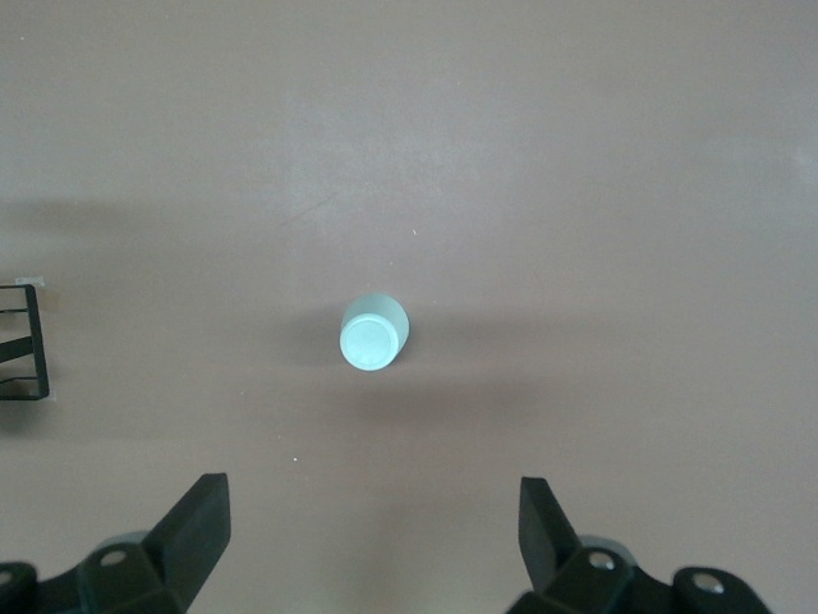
1. Is the sage green cup at (x=373, y=333) less than 9in from the gripper's fingertips?
No.
